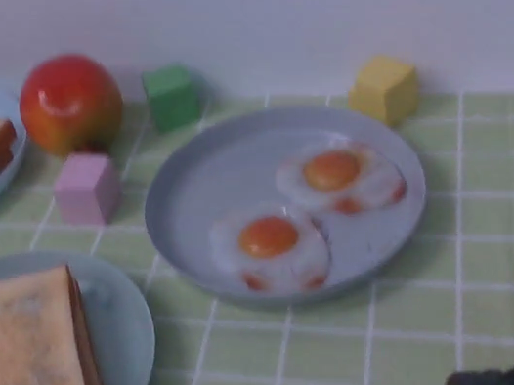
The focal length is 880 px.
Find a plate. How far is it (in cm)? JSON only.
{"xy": [215, 177], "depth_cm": 64.5}
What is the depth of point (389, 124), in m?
0.646
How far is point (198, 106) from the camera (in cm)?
72.8
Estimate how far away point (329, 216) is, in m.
0.591
